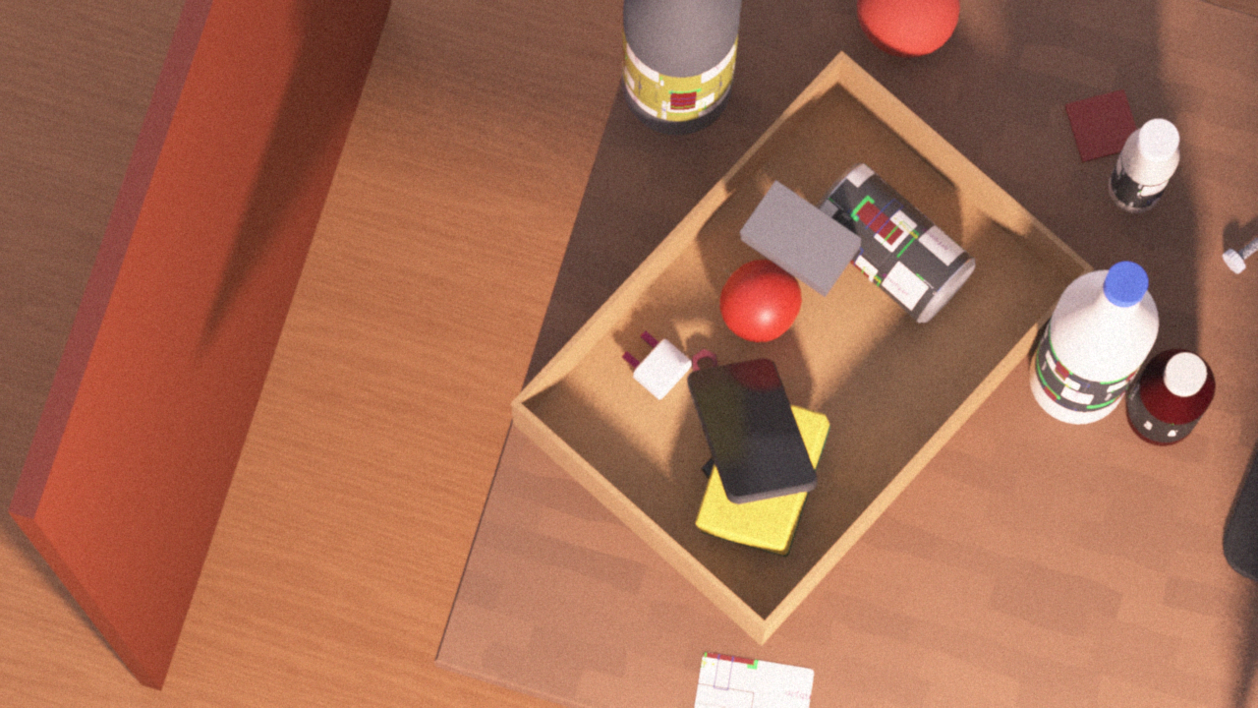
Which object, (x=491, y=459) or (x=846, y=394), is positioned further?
(x=491, y=459)

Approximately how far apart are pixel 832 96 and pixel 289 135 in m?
0.590

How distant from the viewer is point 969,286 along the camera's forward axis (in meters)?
3.135

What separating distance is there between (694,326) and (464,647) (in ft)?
1.017

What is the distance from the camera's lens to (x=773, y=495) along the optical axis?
117.46 inches

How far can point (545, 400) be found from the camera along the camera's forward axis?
122.54 inches

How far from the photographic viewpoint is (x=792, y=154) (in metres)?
3.159

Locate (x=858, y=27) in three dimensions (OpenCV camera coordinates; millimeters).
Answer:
(184, -261, 3187)

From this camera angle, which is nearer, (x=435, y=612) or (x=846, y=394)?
(x=846, y=394)

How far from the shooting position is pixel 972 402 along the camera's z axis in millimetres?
3041

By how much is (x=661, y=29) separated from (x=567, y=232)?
0.939 meters

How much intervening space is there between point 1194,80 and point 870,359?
1.144ft

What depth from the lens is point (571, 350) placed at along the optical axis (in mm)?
3056

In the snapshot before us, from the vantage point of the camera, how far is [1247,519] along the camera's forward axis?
308.7 centimetres

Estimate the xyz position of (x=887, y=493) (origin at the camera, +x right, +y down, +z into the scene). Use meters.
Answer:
(0.197, 0.106, 3.024)

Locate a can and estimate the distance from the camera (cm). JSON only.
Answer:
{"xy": [897, 243], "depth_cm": 307.5}

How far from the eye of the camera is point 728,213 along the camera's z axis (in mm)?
3148

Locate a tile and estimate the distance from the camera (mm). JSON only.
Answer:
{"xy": [1101, 124], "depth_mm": 3165}

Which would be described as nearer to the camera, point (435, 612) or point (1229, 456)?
point (1229, 456)
